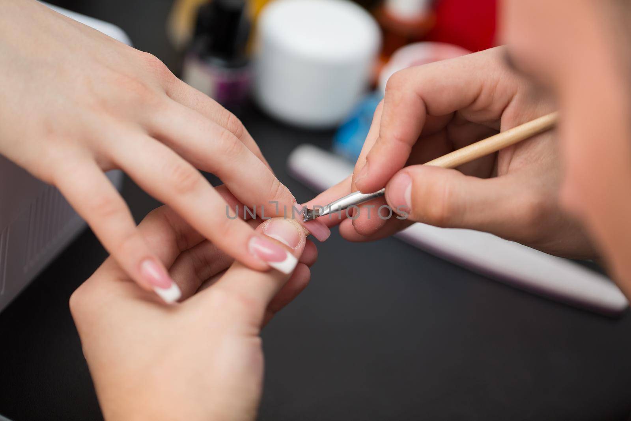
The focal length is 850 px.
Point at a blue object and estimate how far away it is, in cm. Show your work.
Pixel: (356, 127)
Edge pixels: (341, 155), (375, 91)
Size in the image = √((375 − 341)² + (155 − 91)²) = 72 px
Actual size ≈ 3.4 cm
Depth = focal length × actual size / size in the image = 850 × 3.4 / 72 = 40.1 cm
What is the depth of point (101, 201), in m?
0.26
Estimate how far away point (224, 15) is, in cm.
37.3
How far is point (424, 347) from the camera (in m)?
0.34
